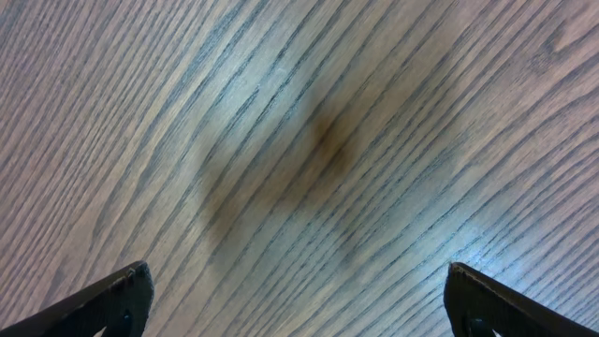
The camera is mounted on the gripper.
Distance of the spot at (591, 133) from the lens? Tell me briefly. The spot at (591, 133) is at a depth of 139 mm.
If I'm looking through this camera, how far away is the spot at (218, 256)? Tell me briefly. The depth at the spot at (218, 256) is 165 mm.
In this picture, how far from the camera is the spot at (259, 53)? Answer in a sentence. In this image, the depth of the spot at (259, 53) is roughly 142 mm.
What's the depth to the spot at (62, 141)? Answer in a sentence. The distance between the lens and the spot at (62, 141) is 158 mm.
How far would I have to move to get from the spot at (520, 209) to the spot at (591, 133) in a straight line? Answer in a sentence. A straight line from the spot at (520, 209) to the spot at (591, 133) would be 45 mm long.
